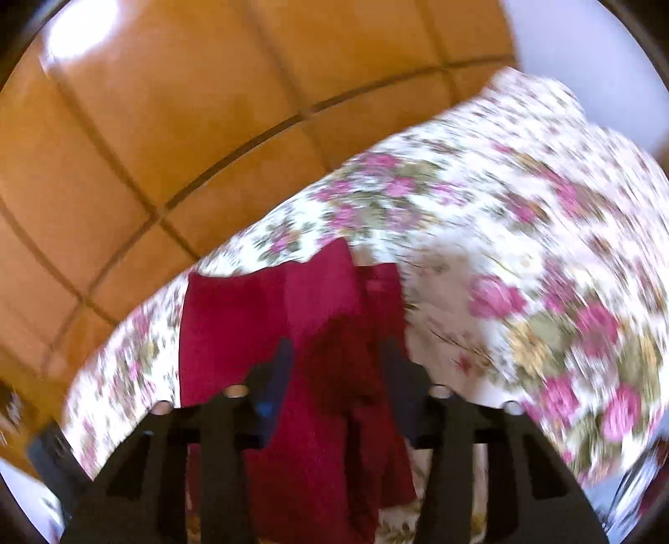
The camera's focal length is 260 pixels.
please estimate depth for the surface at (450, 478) 4.1 centimetres.
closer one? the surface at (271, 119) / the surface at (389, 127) The surface at (271, 119).
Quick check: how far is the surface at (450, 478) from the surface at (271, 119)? 54.6 centimetres.
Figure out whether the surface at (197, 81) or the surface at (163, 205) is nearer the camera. The surface at (197, 81).
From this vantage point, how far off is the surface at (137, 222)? 43.6 centimetres.
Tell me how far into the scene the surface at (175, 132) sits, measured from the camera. 36.1 centimetres.
